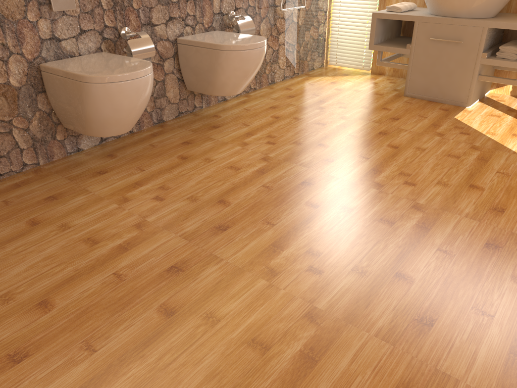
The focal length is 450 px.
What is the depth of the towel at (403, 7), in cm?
335.1
